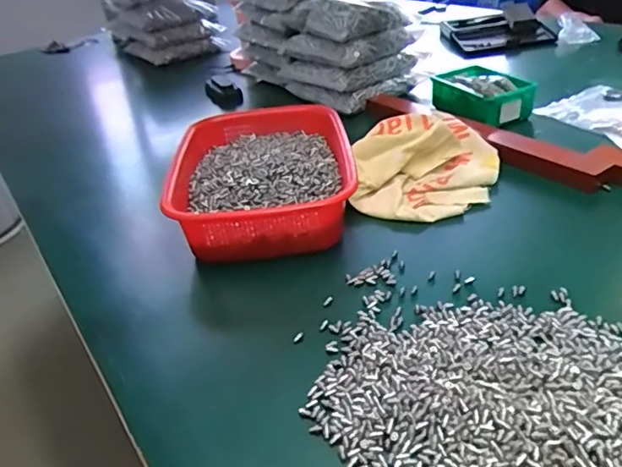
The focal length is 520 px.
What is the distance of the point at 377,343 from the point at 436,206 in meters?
0.23

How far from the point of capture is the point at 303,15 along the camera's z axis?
2.874 feet

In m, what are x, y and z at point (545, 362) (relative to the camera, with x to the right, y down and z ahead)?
(0.178, 0.098, 0.395)

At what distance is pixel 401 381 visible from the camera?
15.46 inches

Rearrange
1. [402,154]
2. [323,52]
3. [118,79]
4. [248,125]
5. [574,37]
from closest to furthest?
[402,154] < [248,125] < [323,52] < [574,37] < [118,79]

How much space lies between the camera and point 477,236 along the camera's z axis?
552mm

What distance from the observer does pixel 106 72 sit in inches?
49.27

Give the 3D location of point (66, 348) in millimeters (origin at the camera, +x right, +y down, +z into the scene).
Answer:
(-852, 402, 1809)

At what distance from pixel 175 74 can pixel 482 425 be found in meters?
1.14

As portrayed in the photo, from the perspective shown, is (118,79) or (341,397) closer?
(341,397)

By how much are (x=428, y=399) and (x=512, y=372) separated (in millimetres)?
70

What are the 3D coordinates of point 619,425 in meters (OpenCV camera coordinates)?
(0.200, 0.124, 0.338)

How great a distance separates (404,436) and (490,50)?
3.168ft

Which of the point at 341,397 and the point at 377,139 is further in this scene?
the point at 377,139

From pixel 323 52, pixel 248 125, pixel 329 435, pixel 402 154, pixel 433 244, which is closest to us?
pixel 329 435

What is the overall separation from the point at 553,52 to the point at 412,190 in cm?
69.9

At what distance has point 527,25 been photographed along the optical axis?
1155mm

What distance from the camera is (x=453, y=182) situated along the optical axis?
63.9cm

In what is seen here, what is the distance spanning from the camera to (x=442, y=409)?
365 mm

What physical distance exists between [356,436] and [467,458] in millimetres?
75

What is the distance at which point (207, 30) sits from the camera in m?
1.26

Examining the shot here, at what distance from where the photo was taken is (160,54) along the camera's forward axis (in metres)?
1.20

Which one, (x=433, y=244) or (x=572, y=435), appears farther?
(x=433, y=244)
